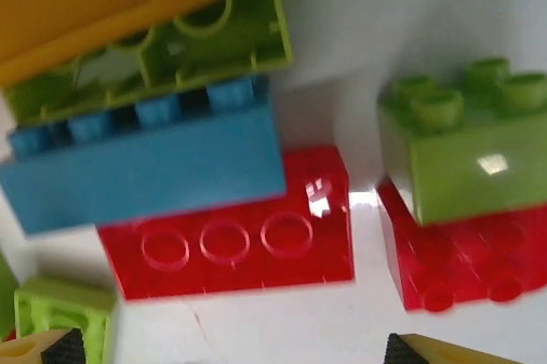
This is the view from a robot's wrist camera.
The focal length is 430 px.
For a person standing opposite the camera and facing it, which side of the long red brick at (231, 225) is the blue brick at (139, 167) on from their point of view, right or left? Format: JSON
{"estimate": "right"}
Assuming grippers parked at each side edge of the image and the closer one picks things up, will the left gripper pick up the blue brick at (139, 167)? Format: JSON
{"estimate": "yes"}
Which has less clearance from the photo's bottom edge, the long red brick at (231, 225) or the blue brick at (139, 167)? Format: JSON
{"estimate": "the long red brick"}
